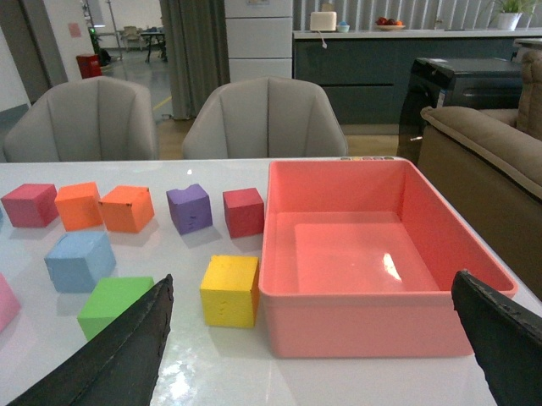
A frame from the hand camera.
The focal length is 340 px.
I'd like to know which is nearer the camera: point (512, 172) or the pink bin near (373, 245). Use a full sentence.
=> Of point (512, 172) and the pink bin near (373, 245), the camera is closer to the pink bin near (373, 245).
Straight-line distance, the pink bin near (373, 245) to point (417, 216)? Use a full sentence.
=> Between the pink bin near (373, 245) and point (417, 216), the distance is 0.085 metres.
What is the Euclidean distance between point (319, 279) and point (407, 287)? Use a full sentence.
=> The 3D distance between point (319, 279) and point (407, 287) comes to 0.121 metres.
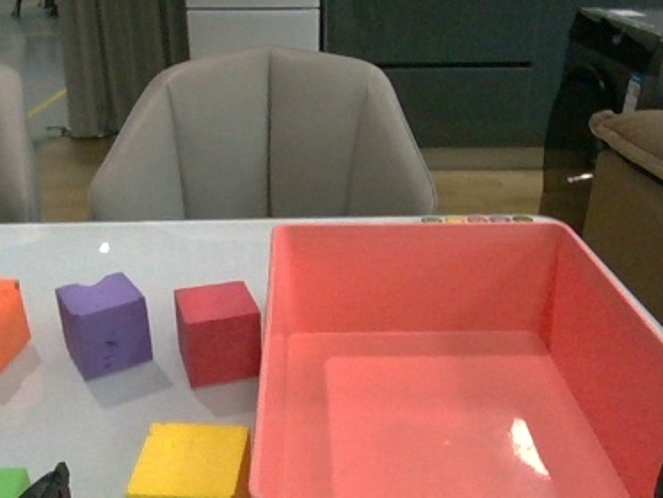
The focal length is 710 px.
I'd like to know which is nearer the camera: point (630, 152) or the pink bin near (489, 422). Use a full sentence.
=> Of point (630, 152) and the pink bin near (489, 422), the camera is closer to the pink bin near (489, 422).
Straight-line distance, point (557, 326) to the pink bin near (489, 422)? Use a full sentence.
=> Between point (557, 326) and the pink bin near (489, 422), the distance is 0.126 metres.
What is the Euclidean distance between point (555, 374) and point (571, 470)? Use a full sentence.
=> The 3D distance between point (555, 374) and point (571, 470) comes to 0.117 metres.
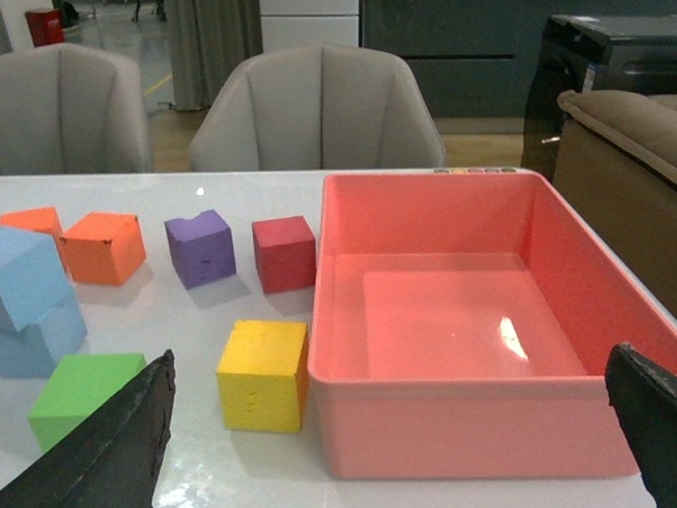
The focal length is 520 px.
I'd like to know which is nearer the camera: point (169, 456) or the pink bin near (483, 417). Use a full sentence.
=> Of point (169, 456) and the pink bin near (483, 417), the camera is closer to the pink bin near (483, 417).
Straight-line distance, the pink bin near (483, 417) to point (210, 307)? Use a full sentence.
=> Between the pink bin near (483, 417) and point (210, 307), the distance is 0.323 metres.
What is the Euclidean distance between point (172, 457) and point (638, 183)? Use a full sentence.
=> The 3D distance between point (172, 457) and point (638, 183) comes to 1.355 metres.
